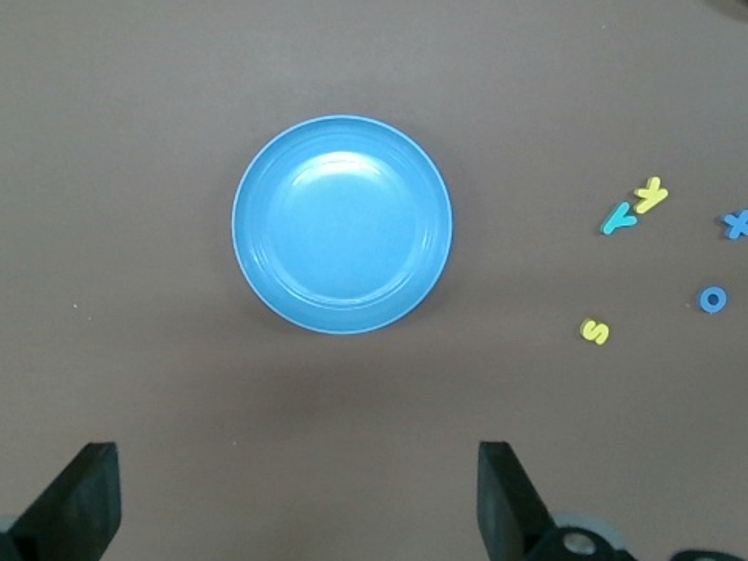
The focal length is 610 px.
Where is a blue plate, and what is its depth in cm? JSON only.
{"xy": [342, 212], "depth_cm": 56.4}
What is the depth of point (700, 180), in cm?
56.5
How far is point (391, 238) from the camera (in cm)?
56.4
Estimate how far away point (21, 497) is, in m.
0.599
